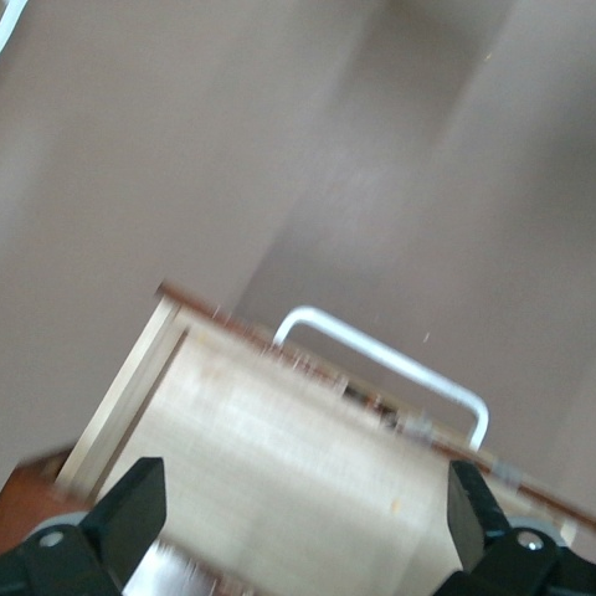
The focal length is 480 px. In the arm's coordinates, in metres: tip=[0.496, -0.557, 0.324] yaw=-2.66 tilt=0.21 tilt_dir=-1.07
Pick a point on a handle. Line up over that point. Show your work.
Handle: at (345, 334)
Spot straight below the gripper: (326, 417)
Gap right in the image ≈ 0.017 m
Gap up in the image ≈ 0.071 m
Image right, in the arm's axes = (cos(yaw), sin(yaw)) = (cos(-2.66), sin(-2.66)) = (-0.886, -0.463)
Image up, in the arm's axes = (-sin(yaw), cos(yaw)) = (0.463, -0.886)
Move = gap right * image right + gap up * image up = 0.017 * (-0.886, -0.463) + 0.071 * (0.463, -0.886) = (0.018, -0.071) m
Target = tip + move = (0.496, -0.557) + (0.018, -0.071) = (0.514, -0.628) m
Length of the move = sqrt(0.018^2 + (-0.071)^2) = 0.073 m
Lined up to begin with (within 0.02 m)? 0.073 >= 0.02, so no
